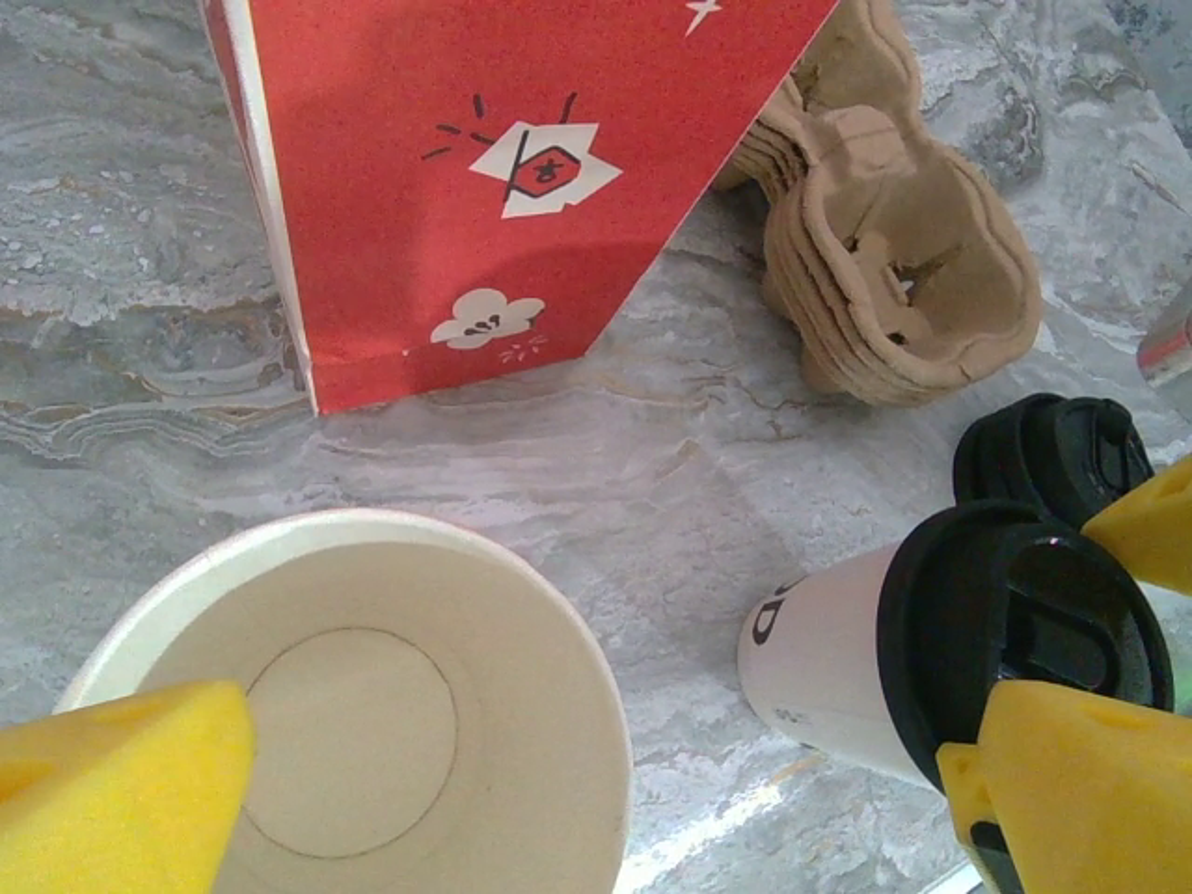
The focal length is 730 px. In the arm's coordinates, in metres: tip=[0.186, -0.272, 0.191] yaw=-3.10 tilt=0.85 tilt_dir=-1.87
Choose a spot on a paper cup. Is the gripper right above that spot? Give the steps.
Paper cup: at (440, 717)
Where the gripper would land: (467, 712)
Offset right in the image ~ -0.003 m
Offset up in the image ~ -0.001 m
Image right, in the arm's axes = (cos(yaw), sin(yaw)) = (cos(-3.10), sin(-3.10)) = (-0.999, -0.042)
Image up, in the arm's axes = (-sin(yaw), cos(yaw)) = (0.042, -0.999)
Move = offset right * image right + offset up * image up = -0.003 * (-0.999, -0.042) + (-0.001) * (0.042, -0.999) = (0.003, 0.001) m
New position = tip + move = (0.186, -0.272) + (0.003, 0.001) = (0.189, -0.271) m
Distance to move = sqrt(0.003**2 + 0.001**2) = 0.003 m
Lined up (within 0.02 m)? 0.003 < 0.02, so yes
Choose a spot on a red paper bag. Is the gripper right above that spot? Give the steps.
Red paper bag: at (474, 168)
Where the gripper would land: (467, 712)
Offset right in the image ~ -0.017 m
Offset up in the image ~ 0.111 m
Image right, in the arm's axes = (cos(yaw), sin(yaw)) = (cos(-3.10), sin(-3.10)) = (-0.999, -0.042)
Image up, in the arm's axes = (-sin(yaw), cos(yaw)) = (0.042, -0.999)
Move = offset right * image right + offset up * image up = -0.017 * (-0.999, -0.042) + 0.111 * (0.042, -0.999) = (0.022, -0.110) m
New position = tip + move = (0.186, -0.272) + (0.022, -0.110) = (0.208, -0.382) m
Distance to move = sqrt(0.022**2 + (-0.110)**2) = 0.112 m
Lined up (within 0.02 m)? 0.112 >= 0.02, so no
